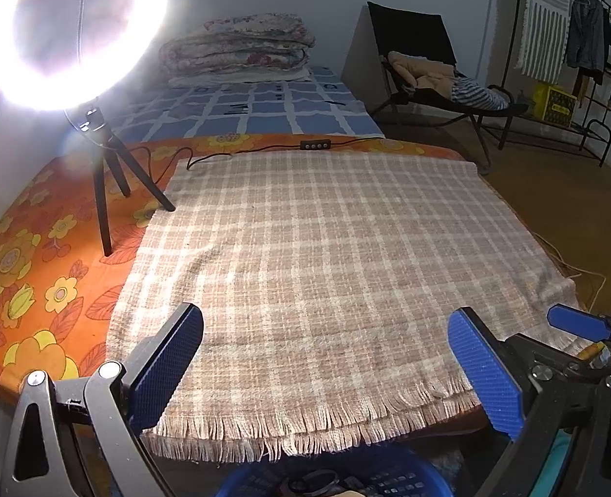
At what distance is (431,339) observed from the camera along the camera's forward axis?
0.303 metres

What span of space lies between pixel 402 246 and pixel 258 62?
46.48 inches

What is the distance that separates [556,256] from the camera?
845mm

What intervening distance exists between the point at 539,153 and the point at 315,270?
85.15 inches

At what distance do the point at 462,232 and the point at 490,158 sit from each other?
52.75 inches

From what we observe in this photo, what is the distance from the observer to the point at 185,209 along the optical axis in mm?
444

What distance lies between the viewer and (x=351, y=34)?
58.48 inches

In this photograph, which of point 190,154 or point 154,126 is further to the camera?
point 154,126

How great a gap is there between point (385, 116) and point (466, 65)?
851 millimetres

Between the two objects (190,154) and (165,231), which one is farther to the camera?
(190,154)

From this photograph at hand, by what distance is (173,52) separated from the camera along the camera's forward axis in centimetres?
103.9

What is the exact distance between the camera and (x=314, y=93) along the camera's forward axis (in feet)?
3.518

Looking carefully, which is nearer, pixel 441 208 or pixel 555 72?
pixel 441 208

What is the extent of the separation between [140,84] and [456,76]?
1.630 meters

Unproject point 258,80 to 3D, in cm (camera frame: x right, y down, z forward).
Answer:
(-22.5, -75.9, 120.5)

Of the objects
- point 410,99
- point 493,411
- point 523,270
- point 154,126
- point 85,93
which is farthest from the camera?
point 410,99

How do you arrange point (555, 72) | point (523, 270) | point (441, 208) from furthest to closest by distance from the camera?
1. point (555, 72)
2. point (441, 208)
3. point (523, 270)

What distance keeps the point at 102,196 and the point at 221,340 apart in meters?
0.266

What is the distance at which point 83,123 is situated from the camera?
295 mm

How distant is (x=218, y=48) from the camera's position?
108.2 cm

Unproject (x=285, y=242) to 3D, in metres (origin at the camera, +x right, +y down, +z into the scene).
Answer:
(-0.026, -0.008, 0.403)

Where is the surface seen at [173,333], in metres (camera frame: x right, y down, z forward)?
(-0.045, 0.030, 0.094)

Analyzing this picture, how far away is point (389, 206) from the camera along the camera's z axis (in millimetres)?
476
